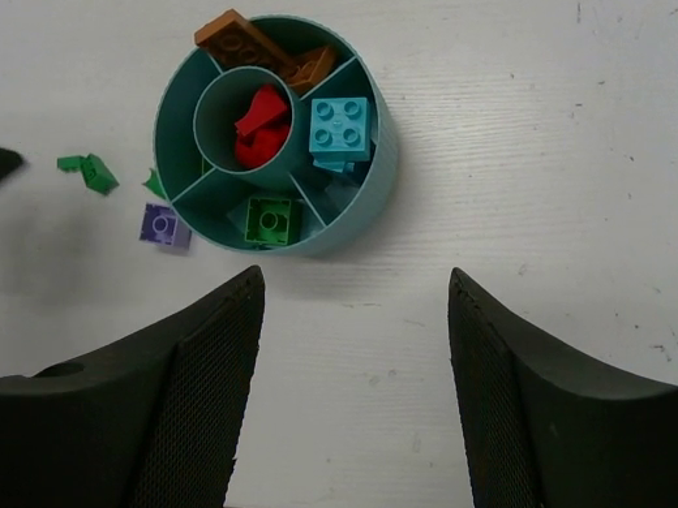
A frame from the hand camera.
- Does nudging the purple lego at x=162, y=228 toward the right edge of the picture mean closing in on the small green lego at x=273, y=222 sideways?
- Yes.
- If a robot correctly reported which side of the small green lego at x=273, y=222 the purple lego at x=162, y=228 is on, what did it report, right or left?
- Left.
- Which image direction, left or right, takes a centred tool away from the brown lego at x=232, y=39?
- Right.
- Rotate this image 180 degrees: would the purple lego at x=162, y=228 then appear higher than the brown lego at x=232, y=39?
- Yes.
